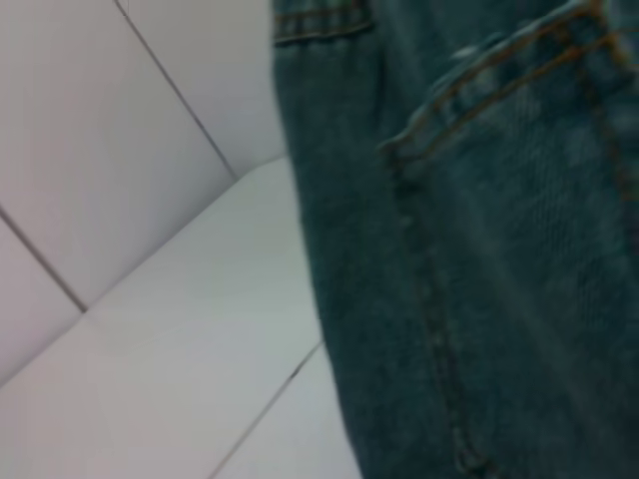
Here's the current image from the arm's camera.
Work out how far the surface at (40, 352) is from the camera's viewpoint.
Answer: 84.6 centimeters
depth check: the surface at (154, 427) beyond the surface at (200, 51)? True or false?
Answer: false
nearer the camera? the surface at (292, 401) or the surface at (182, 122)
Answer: the surface at (292, 401)
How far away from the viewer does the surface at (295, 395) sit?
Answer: 38.3 centimeters
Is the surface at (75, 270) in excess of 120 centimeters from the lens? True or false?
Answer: false
